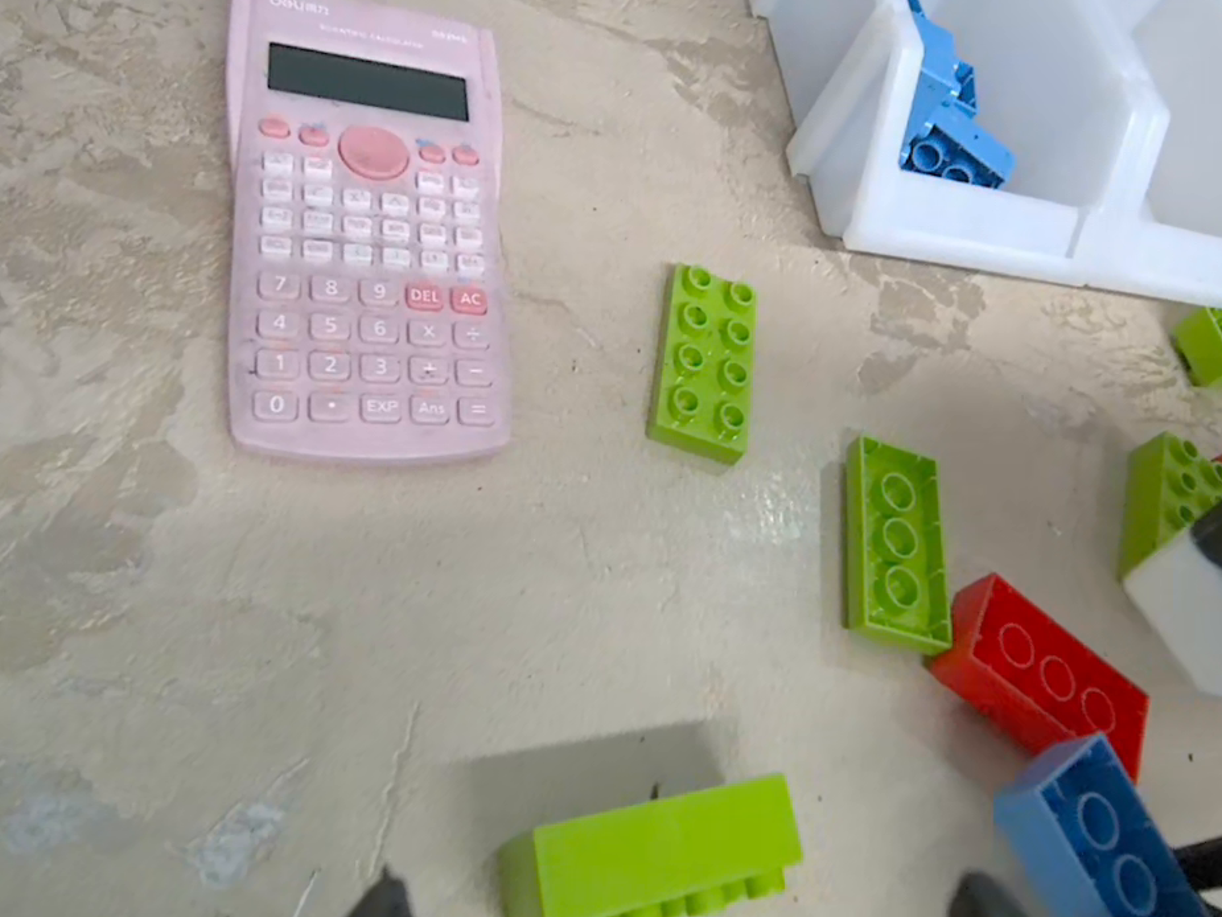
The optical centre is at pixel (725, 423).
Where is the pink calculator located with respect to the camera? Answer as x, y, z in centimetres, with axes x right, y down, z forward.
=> (-10.0, -9.2, 28.2)
